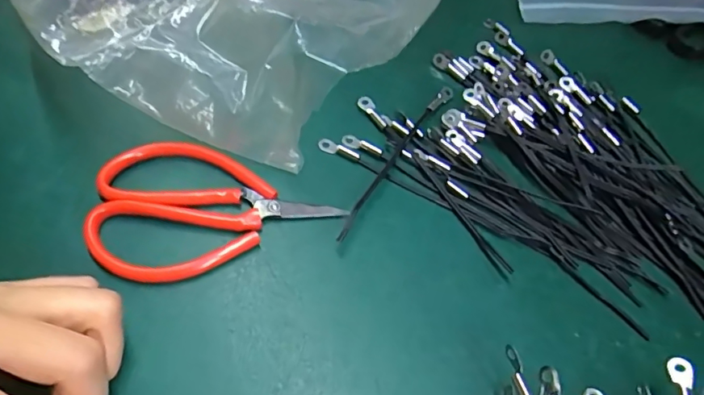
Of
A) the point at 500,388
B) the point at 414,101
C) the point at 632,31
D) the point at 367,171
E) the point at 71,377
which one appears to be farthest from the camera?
the point at 632,31

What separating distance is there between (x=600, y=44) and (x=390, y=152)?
19.3 centimetres

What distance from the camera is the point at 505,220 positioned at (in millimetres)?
249

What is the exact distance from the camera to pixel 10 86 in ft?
0.897

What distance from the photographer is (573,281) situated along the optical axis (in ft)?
0.773

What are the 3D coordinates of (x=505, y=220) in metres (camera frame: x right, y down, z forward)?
(0.077, 0.012, 0.249)

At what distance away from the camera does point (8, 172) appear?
9.70 inches

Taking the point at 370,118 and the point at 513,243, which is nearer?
the point at 513,243

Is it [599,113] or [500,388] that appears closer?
[500,388]

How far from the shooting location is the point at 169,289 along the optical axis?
0.217m

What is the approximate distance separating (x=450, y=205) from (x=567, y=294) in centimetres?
6.9

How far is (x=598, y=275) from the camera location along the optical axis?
0.236 m

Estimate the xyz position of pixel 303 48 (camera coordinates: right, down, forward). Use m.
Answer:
(-0.021, -0.063, 0.210)

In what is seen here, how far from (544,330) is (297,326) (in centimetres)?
11.0

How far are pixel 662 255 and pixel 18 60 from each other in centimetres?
36.1

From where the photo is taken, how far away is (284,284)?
0.736ft

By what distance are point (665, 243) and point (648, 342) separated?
0.179 feet

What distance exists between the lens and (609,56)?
1.155 feet

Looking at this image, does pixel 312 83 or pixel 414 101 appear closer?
pixel 312 83

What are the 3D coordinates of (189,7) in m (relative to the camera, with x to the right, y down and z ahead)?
(-0.076, -0.089, 0.231)

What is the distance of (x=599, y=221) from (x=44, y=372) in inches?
9.61

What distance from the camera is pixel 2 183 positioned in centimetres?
24.2

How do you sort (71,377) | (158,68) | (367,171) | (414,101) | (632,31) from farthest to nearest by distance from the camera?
(632,31)
(414,101)
(367,171)
(158,68)
(71,377)
